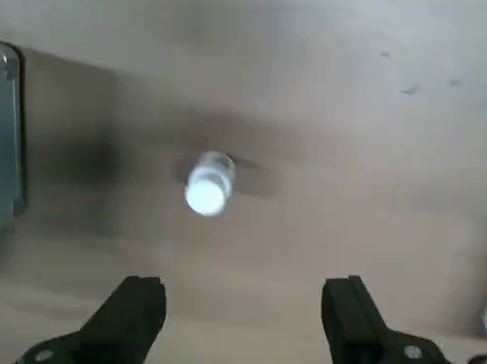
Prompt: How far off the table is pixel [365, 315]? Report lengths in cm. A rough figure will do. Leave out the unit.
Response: 23

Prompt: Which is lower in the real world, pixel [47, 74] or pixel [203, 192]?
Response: pixel [47, 74]

